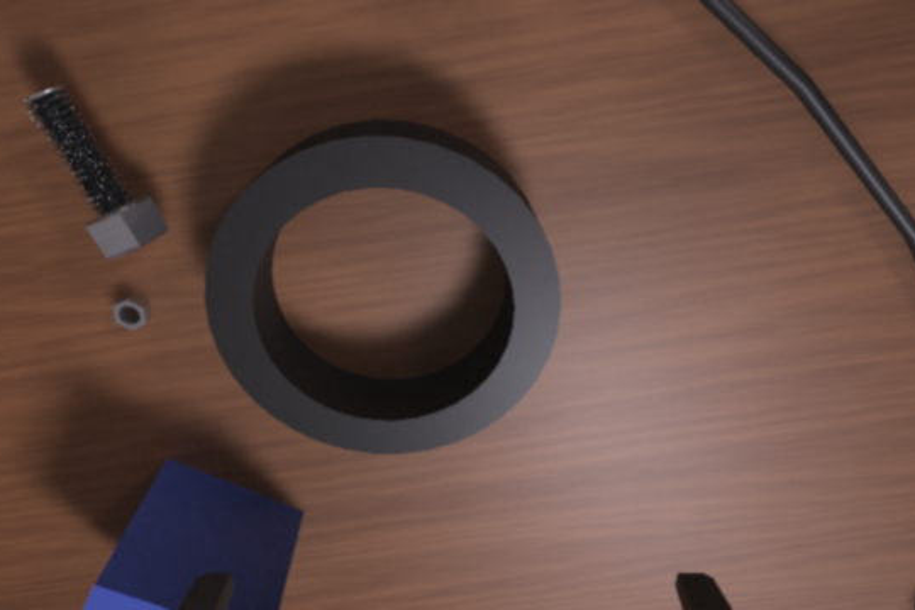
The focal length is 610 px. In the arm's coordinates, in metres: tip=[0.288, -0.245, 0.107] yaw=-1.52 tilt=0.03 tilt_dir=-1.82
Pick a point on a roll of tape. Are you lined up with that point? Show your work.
Roll of tape: pixel (341, 392)
Where the gripper would land: (444, 321)
Offset right in the image ≈ -0.035 m
Offset up in the image ≈ -0.019 m
Image right, in the arm's axes = (cos(yaw), sin(yaw)) = (cos(-1.52), sin(-1.52)) = (0.051, -0.999)
Image up, in the arm's axes = (-sin(yaw), cos(yaw)) = (0.999, 0.051)
Move = offset right × image right + offset up × image up = -0.035 × (0.051, -0.999) + (-0.019) × (0.999, 0.051) = (-0.021, 0.034) m
New position = tip + move = (0.288, -0.245) + (-0.021, 0.034) = (0.267, -0.211) m
Length of the move = √((-0.021)² + 0.034²) = 0.040 m
Lined up (within 0.02 m)? 0.040 ≥ 0.02, so no
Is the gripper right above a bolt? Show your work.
Bolt: pixel (112, 202)
Where the gripper would land: (444, 321)
Offset right in the image ≈ -0.095 m
Offset up in the image ≈ 0.046 m
Image right, in the arm's axes = (cos(yaw), sin(yaw)) = (cos(-1.52), sin(-1.52)) = (0.051, -0.999)
Image up, in the arm's axes = (-sin(yaw), cos(yaw)) = (0.999, 0.051)
Move = offset right × image right + offset up × image up = -0.095 × (0.051, -0.999) + 0.046 × (0.999, 0.051) = (0.041, 0.097) m
New position = tip + move = (0.288, -0.245) + (0.041, 0.097) = (0.329, -0.148) m
Length of the move = √(0.041² + 0.097²) = 0.105 m
Lined up (within 0.02 m)? 0.105 ≥ 0.02, so no
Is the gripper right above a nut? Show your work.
Nut: pixel (129, 319)
Where the gripper would land: (444, 321)
Offset right in the image ≈ -0.104 m
Offset up in the image ≈ 0.003 m
Image right, in the arm's axes = (cos(yaw), sin(yaw)) = (cos(-1.52), sin(-1.52)) = (0.051, -0.999)
Image up, in the arm's axes = (-sin(yaw), cos(yaw)) = (0.999, 0.051)
Move = offset right × image right + offset up × image up = -0.104 × (0.051, -0.999) + 0.003 × (0.999, 0.051) = (-0.002, 0.104) m
New position = tip + move = (0.288, -0.245) + (-0.002, 0.104) = (0.286, -0.141) m
Length of the move = √((-0.002)² + 0.104²) = 0.104 m
Lined up (within 0.02 m)? 0.104 ≥ 0.02, so no
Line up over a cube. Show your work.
Cube: pixel (199, 541)
Where the gripper would land: (444, 321)
Offset right in the image ≈ -0.086 m
Offset up in the image ≈ -0.069 m
Image right, in the arm's axes = (cos(yaw), sin(yaw)) = (cos(-1.52), sin(-1.52)) = (0.051, -0.999)
Image up, in the arm's axes = (-sin(yaw), cos(yaw)) = (0.999, 0.051)
Move = offset right × image right + offset up × image up = -0.086 × (0.051, -0.999) + (-0.069) × (0.999, 0.051) = (-0.073, 0.082) m
New position = tip + move = (0.288, -0.245) + (-0.073, 0.082) = (0.215, -0.163) m
Length of the move = √((-0.073)² + 0.082²) = 0.110 m
Already lined up (within 0.02 m)? 0.110 ≥ 0.02, so no
